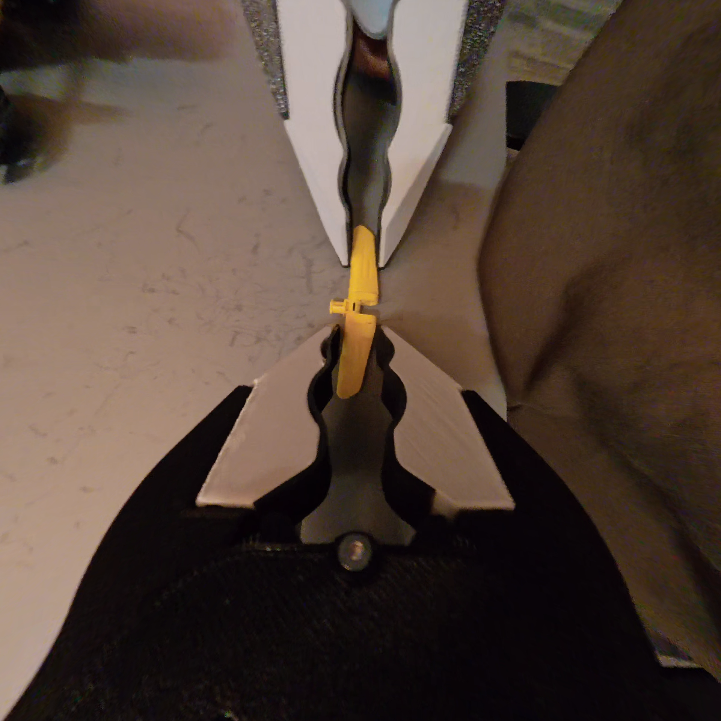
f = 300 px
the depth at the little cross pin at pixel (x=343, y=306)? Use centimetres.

~15 centimetres

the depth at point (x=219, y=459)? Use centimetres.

~7 centimetres

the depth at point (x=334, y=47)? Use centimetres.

~11 centimetres

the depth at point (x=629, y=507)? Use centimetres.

~13 centimetres

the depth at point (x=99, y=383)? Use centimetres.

~13 centimetres

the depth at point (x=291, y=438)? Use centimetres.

~8 centimetres

